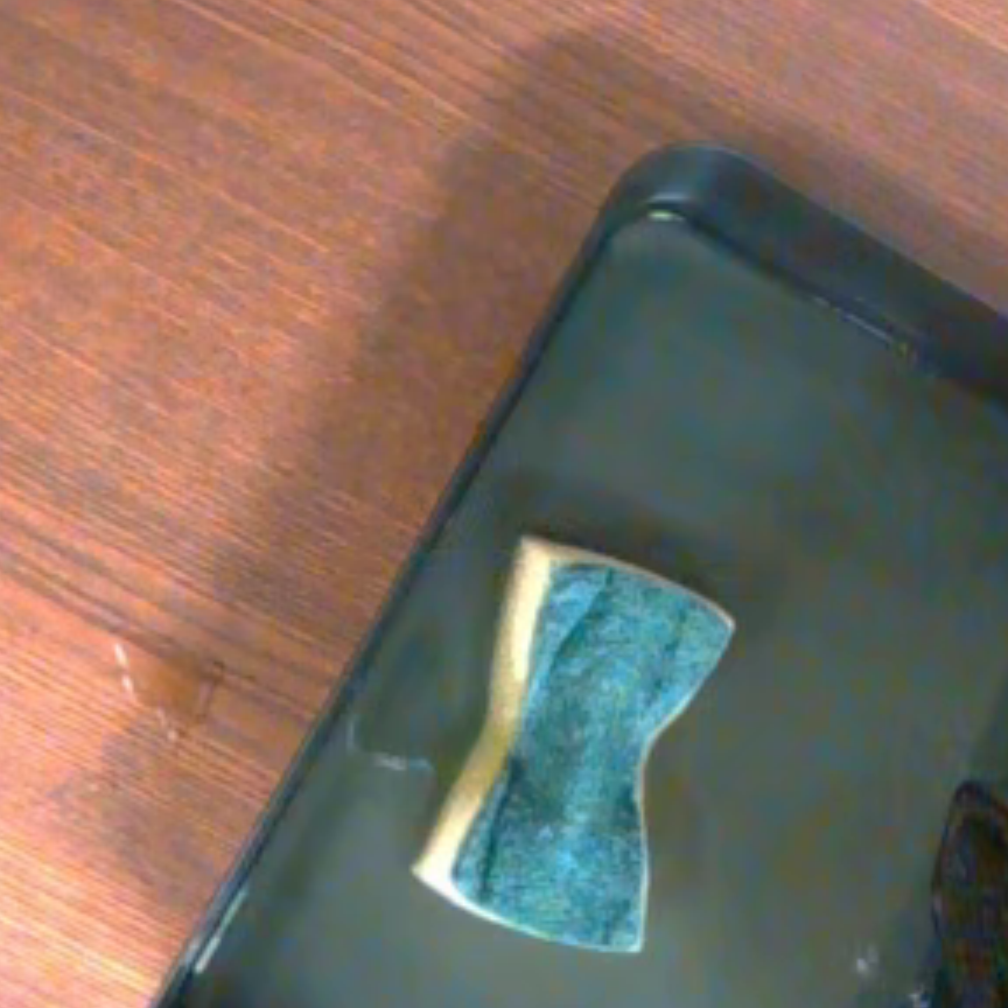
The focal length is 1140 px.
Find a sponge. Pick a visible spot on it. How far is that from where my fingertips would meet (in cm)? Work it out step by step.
Where the fingertips would meet: at (375, 852), depth ≈ 9.5 cm
Sponge: at (610, 638), depth ≈ 27.8 cm
Forward = object depth - fingertip depth = 27.8 - 9.5 = 18.3 cm
Right of the fingertips ≈ 5.6 cm
Down from the fingertips ≈ 1.2 cm
Total distance = √(forward² + right² + down²) = √(18.3² + 5.6² + 1.2²) = 19.2 cm
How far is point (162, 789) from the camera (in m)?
0.297
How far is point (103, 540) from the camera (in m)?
0.302
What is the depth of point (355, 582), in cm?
30.5
